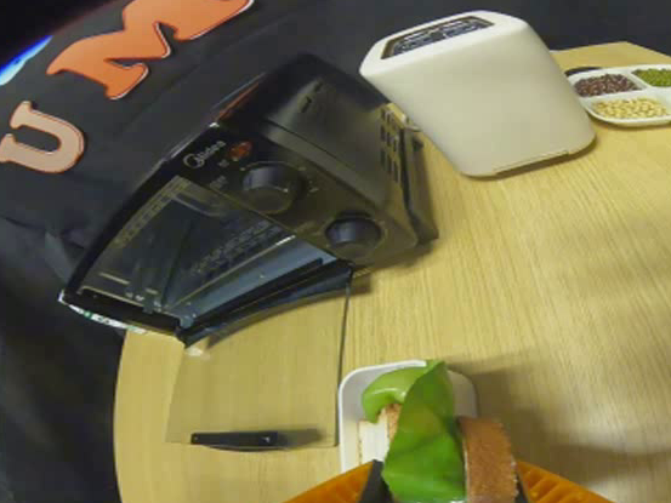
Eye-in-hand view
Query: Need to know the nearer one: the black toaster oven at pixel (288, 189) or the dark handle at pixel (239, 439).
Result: The black toaster oven is nearer the lens.
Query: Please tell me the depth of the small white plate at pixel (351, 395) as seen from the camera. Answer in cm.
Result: Roughly 22.8 centimetres from the viewpoint.
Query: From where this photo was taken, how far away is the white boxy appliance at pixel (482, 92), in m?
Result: That's 0.257 metres.
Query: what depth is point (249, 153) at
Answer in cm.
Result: About 22.6 centimetres from the camera.
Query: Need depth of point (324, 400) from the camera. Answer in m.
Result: About 0.305 metres from the camera.
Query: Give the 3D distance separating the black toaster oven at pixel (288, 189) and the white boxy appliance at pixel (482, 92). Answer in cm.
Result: About 15.8 centimetres apart.
